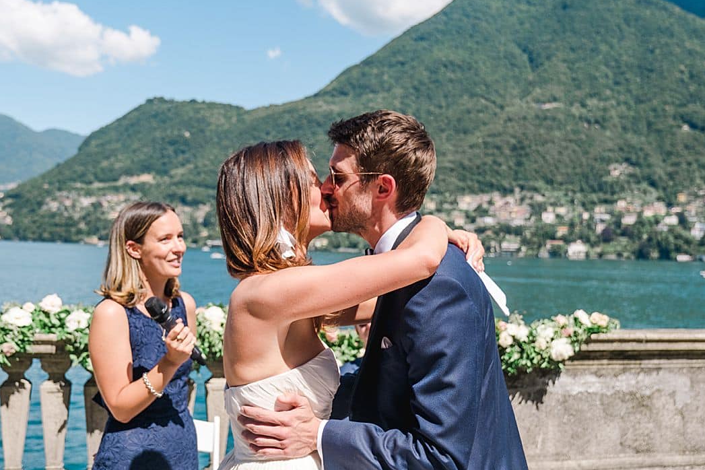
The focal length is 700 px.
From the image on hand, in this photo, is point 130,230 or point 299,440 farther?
point 130,230

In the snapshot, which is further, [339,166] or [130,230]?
[130,230]

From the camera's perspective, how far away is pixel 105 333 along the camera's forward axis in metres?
2.72

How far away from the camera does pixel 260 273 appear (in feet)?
6.48

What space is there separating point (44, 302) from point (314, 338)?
2221 millimetres

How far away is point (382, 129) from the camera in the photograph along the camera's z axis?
6.63 feet

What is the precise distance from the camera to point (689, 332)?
164 inches

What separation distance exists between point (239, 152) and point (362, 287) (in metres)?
0.60

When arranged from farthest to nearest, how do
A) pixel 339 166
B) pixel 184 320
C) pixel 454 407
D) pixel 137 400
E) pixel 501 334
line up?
pixel 501 334, pixel 184 320, pixel 137 400, pixel 339 166, pixel 454 407

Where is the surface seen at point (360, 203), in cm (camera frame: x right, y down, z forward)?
(2, -10, 210)

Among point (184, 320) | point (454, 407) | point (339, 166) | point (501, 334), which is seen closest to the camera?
point (454, 407)

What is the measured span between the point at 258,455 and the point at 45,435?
2.33m

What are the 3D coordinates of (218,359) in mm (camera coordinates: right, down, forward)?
(-787, 730, 4085)

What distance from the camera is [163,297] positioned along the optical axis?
3.22m

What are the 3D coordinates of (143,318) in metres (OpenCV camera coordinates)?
(-0.87, 0.35, 2.90)

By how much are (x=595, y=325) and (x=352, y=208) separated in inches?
99.5

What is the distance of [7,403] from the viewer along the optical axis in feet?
12.3

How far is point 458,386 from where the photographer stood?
1.77 meters

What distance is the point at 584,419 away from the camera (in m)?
4.21

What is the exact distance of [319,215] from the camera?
2143 millimetres

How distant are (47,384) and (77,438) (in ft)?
47.7

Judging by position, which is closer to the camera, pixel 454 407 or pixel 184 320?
pixel 454 407

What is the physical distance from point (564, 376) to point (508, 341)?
46 cm
